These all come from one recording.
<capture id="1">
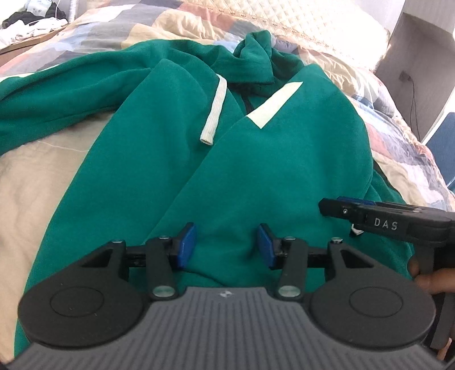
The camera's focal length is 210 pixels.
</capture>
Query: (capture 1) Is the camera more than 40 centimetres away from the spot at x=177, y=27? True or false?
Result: true
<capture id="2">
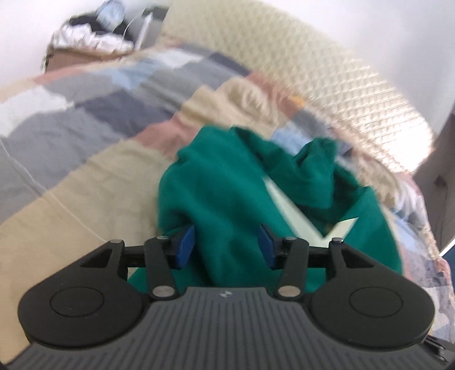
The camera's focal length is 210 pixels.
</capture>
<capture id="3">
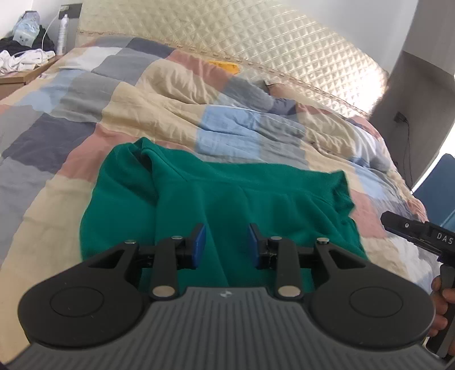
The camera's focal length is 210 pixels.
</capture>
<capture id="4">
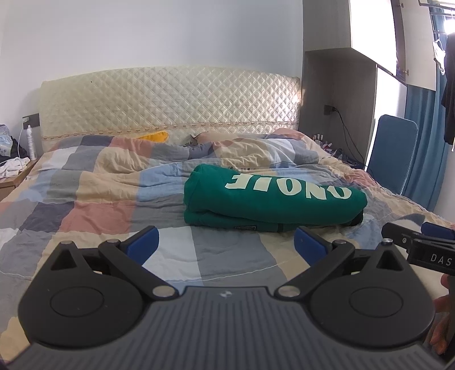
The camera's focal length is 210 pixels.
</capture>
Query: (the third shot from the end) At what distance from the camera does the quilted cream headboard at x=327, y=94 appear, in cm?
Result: roughly 91.9 centimetres
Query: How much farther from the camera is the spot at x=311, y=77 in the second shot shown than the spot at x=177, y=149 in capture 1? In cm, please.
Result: 69.7 centimetres
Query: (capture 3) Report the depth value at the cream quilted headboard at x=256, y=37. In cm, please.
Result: roughly 79.9 centimetres
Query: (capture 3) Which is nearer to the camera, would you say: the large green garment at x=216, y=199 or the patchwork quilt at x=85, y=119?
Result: the large green garment
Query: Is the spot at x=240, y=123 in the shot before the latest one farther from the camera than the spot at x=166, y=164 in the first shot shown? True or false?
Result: true
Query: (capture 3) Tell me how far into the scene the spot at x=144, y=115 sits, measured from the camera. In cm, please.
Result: roughly 43.7 centimetres
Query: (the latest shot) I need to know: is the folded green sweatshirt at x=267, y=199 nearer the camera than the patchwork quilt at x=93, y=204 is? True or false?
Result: true
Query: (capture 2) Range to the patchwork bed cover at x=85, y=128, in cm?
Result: roughly 30.5 centimetres
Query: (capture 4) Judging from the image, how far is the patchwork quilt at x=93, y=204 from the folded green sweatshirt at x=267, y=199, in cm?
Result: roughly 54.3 centimetres
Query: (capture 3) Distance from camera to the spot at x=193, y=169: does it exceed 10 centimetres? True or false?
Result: true
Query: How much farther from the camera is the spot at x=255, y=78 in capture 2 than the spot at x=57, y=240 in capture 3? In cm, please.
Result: 50.6 centimetres
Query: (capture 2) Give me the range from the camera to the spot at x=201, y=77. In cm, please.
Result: roughly 63.1 centimetres
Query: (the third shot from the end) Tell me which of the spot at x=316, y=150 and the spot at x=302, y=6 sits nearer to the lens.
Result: the spot at x=316, y=150
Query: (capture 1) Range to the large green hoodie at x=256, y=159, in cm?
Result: roughly 19.9 centimetres
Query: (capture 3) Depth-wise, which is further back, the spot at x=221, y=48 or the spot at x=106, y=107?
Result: the spot at x=221, y=48
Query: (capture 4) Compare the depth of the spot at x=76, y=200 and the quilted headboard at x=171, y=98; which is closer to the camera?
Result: the spot at x=76, y=200
